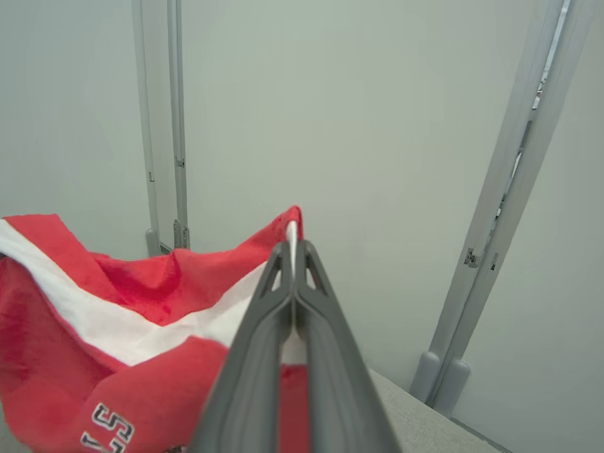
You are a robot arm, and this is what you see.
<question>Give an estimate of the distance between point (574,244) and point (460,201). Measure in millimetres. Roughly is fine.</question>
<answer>182</answer>
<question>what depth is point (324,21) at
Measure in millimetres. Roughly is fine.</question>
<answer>662</answer>
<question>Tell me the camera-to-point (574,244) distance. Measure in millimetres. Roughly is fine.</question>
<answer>511</answer>
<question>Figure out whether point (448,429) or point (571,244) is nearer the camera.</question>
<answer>point (448,429)</answer>
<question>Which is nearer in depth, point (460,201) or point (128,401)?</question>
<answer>point (128,401)</answer>
